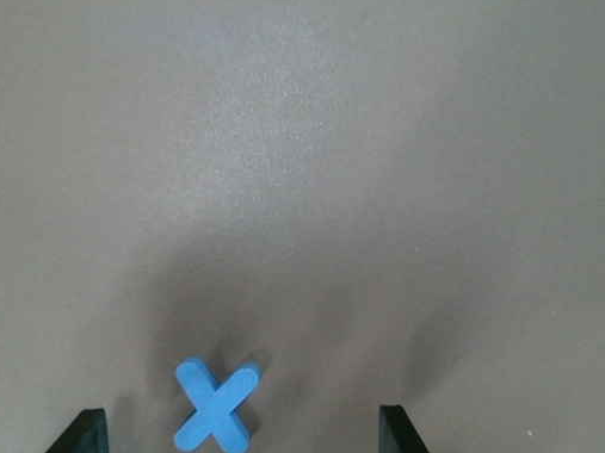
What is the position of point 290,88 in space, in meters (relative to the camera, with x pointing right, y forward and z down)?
(-0.005, 0.171, -0.050)

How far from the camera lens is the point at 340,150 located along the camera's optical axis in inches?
6.75

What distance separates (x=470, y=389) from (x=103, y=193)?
0.154 metres

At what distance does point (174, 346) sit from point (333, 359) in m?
0.059

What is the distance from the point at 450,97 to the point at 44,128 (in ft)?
0.490

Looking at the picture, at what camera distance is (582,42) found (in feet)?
0.585

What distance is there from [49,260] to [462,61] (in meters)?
0.169

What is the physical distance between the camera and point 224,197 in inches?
6.63

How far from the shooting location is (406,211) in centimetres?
17.2

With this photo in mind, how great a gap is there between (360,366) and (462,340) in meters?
0.039

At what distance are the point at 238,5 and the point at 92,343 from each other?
13.6cm

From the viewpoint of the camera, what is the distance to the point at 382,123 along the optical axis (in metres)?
0.173

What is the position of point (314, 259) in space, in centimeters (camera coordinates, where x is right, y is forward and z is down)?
(0.4, 17.0, 1.2)

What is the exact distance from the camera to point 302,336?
16.9cm

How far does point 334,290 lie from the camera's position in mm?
170

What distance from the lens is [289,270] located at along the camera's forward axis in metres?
0.169

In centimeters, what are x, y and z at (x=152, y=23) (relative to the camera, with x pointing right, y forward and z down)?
(-5.5, 16.8, -7.4)

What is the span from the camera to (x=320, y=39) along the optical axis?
172 millimetres
